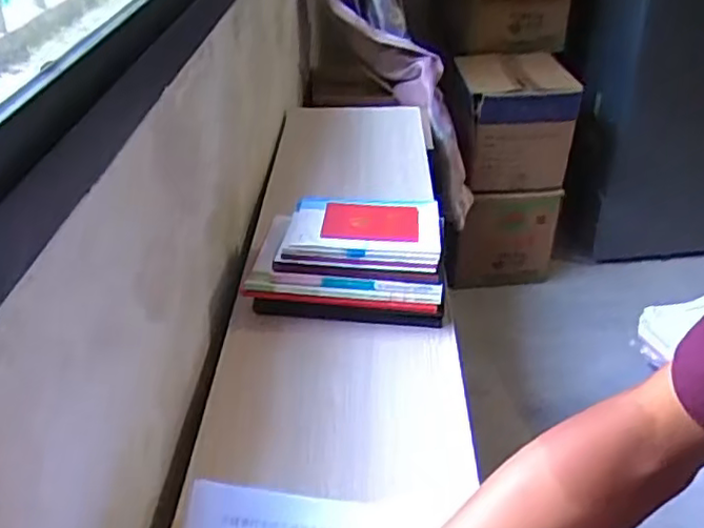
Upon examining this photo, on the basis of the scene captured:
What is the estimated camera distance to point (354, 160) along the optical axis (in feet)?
5.320

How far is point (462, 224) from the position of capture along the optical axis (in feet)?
6.454

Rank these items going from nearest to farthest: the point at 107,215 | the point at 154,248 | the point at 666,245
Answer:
the point at 107,215 < the point at 154,248 < the point at 666,245

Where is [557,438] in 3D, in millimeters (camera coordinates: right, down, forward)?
(130, 110, 428)

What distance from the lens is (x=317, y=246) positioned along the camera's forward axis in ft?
2.848

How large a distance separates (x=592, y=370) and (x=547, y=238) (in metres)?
0.448

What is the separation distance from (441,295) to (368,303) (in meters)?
0.095

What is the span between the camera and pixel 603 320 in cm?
203.0

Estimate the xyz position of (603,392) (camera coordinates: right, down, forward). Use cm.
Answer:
(70.4, 36.1, 189.3)

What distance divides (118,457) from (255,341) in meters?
0.305

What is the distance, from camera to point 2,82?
2.451 feet

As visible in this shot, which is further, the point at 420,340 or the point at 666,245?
the point at 666,245

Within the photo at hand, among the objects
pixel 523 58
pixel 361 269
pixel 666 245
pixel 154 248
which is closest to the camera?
pixel 154 248

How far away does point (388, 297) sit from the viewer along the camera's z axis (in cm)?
87.2

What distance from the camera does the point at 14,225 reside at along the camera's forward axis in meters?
0.430

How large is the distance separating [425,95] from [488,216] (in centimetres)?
44.5

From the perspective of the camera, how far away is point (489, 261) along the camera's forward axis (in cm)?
210.2

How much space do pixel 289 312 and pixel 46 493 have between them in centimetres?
47.1

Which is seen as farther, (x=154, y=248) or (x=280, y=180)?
(x=280, y=180)

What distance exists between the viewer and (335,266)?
0.870 metres

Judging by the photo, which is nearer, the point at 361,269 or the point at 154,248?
the point at 154,248

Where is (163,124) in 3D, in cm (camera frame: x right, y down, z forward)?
(-20.1, -14.8, 72.0)

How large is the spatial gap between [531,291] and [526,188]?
0.334 meters
